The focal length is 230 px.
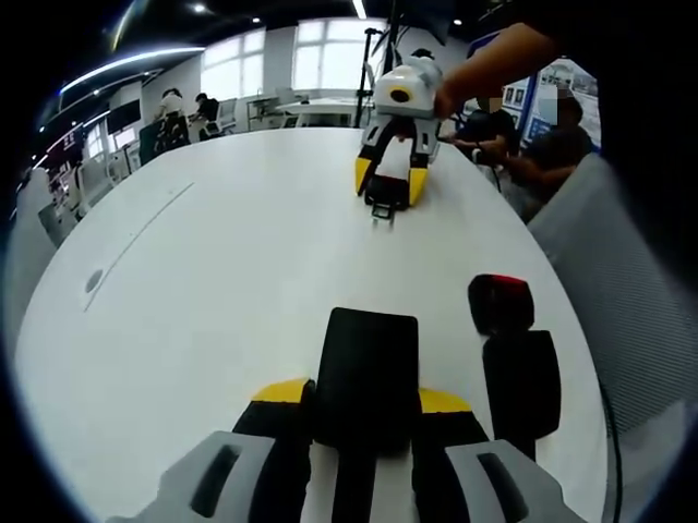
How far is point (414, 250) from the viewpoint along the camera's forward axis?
8.50 inches

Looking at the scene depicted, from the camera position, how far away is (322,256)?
0.200 metres

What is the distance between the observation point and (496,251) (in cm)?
23.0

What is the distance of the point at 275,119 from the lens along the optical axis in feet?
10.042

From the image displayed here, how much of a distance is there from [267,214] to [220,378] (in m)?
0.183

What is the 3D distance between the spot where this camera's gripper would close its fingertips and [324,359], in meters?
0.029

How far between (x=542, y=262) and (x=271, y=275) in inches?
12.37

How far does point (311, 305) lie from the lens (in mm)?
164

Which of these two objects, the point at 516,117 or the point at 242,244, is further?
the point at 516,117

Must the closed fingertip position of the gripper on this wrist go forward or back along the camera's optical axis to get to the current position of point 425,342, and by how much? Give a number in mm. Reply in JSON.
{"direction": "forward", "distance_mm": 35}

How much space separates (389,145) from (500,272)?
407 millimetres

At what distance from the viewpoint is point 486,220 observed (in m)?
0.274

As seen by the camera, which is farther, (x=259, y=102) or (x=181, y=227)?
(x=259, y=102)

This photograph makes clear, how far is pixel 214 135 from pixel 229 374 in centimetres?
381.6

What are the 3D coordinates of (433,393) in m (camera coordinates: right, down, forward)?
(0.035, 0.054, 0.093)

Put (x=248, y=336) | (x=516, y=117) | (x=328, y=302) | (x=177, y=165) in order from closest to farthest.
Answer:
(x=248, y=336) < (x=328, y=302) < (x=177, y=165) < (x=516, y=117)

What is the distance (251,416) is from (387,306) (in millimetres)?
122

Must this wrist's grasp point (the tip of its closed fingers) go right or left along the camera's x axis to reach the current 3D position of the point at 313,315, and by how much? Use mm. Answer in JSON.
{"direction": "left", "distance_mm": 35}

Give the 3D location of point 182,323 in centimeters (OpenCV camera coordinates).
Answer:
(-13.7, 3.7, 13.9)

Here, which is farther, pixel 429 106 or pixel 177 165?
pixel 177 165

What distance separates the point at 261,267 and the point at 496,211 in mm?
328

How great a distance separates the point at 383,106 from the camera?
0.236 meters

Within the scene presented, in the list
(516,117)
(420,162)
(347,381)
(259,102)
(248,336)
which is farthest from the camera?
(259,102)

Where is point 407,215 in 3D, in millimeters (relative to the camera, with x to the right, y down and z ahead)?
(57, -71, 257)

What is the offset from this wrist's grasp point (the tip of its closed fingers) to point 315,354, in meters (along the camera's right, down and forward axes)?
(-0.031, -0.008, 0.024)

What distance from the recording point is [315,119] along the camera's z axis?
1940 mm

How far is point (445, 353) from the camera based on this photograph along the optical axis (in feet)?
0.478
